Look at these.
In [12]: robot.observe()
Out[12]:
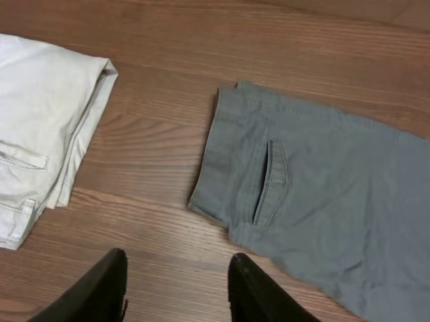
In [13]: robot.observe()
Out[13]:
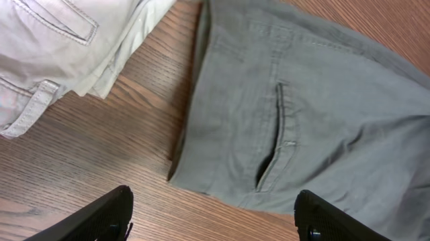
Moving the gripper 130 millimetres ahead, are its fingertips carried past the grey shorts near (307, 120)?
no
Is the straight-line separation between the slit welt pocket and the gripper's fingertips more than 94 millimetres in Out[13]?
yes
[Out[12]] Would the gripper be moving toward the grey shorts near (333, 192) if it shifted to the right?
yes
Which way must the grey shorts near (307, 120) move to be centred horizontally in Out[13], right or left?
left
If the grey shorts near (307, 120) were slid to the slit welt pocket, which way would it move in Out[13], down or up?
down
